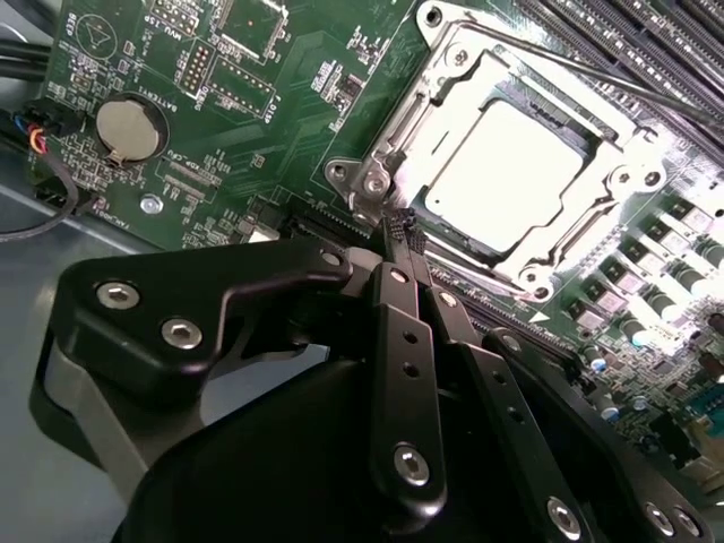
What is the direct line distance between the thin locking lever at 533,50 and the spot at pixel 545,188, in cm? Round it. 4 cm
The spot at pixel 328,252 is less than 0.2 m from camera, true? yes
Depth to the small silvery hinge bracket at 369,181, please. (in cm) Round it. 15 cm
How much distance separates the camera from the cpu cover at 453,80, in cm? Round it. 14 cm
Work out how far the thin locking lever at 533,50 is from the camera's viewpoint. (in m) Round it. 0.13 m
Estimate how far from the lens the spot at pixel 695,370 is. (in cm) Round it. 20 cm
